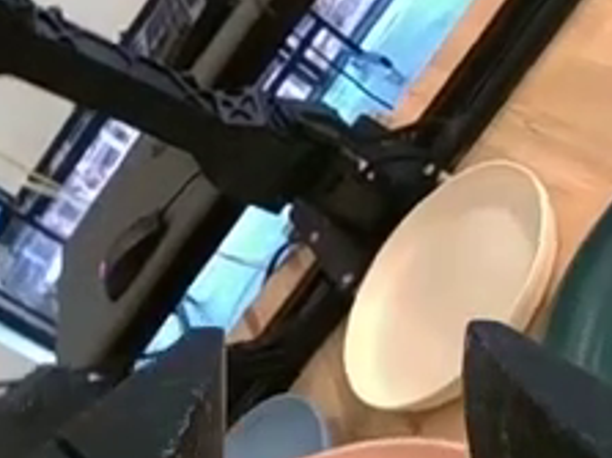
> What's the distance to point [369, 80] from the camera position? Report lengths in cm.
Approximately 350.2 centimeters.
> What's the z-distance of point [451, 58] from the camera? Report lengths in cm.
Somewhere near 82.0 centimeters.
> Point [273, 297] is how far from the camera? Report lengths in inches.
Roughly 33.2 inches from the viewpoint.
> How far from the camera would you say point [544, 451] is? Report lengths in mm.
The depth is 82 millimeters.
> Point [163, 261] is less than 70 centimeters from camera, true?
No.
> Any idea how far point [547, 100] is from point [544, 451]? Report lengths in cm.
Close to 60.3 centimeters.
